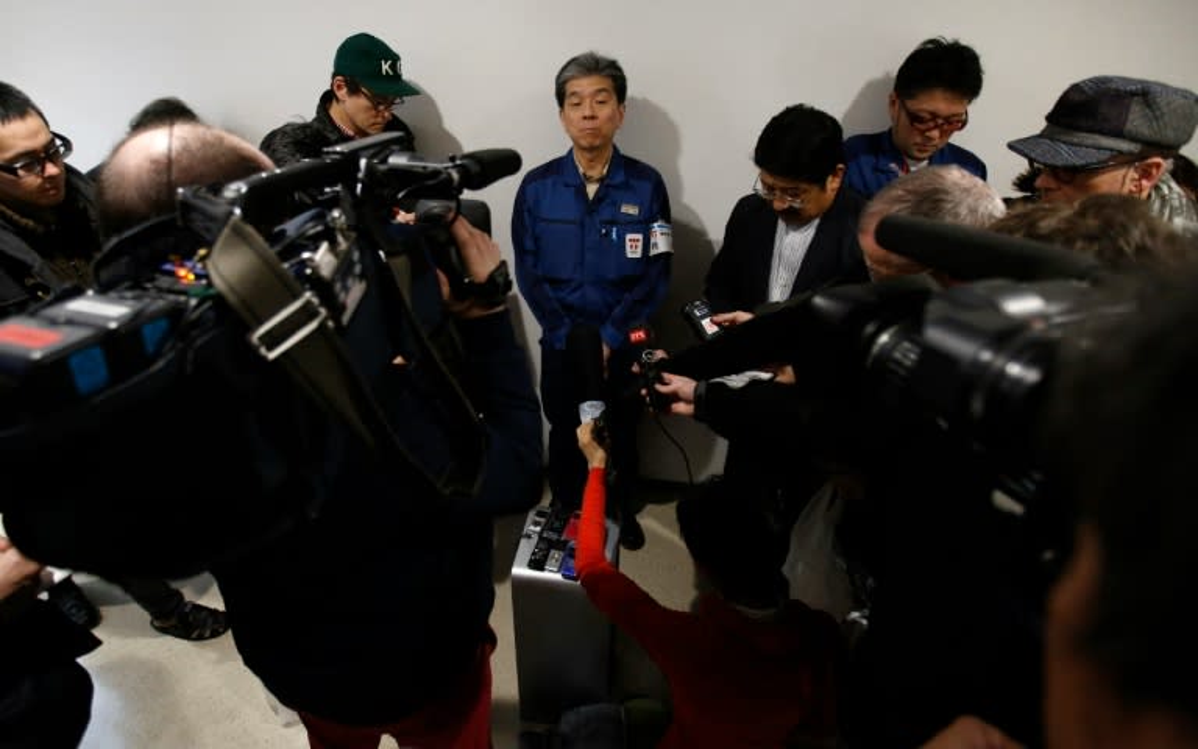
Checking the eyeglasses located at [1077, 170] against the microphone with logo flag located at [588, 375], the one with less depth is the eyeglasses.
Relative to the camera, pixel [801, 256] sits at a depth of 132 centimetres.
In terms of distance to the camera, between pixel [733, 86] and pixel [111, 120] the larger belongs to pixel [111, 120].
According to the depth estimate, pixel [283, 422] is 56 centimetres from the camera.
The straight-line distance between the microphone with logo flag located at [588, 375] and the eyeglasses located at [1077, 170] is 81 centimetres.
